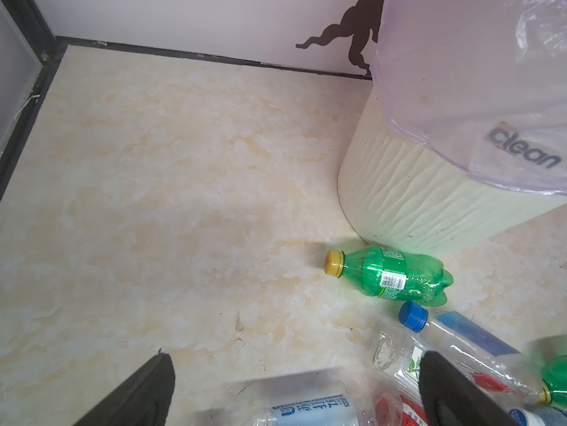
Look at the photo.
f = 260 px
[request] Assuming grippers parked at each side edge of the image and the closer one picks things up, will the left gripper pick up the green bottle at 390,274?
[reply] no
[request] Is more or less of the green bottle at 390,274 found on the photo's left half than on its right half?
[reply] less
